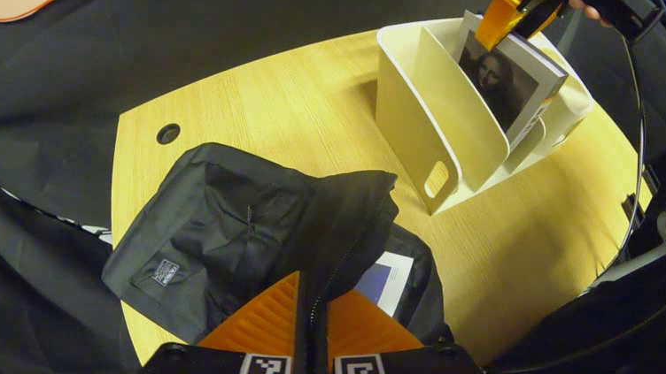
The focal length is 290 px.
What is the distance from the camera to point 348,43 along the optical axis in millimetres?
578

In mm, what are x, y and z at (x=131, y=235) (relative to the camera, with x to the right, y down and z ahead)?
(-265, 80, 304)

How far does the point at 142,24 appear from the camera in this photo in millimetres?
330

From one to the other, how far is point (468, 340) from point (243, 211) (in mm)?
385

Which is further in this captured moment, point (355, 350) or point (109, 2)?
point (109, 2)

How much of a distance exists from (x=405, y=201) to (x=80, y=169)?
33.08 inches

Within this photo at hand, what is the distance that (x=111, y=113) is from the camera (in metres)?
0.49

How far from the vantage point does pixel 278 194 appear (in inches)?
14.80

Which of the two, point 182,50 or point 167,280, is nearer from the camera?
point 167,280

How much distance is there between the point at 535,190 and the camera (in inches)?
16.14

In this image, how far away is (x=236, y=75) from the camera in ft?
1.81

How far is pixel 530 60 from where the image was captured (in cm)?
23.9

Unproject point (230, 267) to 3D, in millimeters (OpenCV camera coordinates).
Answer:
(-121, 113, 315)

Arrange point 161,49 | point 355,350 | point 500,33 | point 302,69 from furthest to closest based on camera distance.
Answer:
point 302,69 > point 161,49 > point 500,33 > point 355,350

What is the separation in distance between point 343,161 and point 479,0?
0.65 meters

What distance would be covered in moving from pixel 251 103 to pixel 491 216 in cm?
49.2

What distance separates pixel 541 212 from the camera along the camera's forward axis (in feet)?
1.29

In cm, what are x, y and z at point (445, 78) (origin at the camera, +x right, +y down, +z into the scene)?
(16.7, -17.3, 35.7)

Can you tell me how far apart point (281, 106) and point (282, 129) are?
0.06 meters

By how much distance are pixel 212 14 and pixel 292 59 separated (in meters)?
0.22

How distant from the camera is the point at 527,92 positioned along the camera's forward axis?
0.879 feet

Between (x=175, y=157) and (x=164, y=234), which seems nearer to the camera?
(x=164, y=234)

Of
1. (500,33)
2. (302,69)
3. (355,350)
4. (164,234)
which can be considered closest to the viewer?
(355,350)
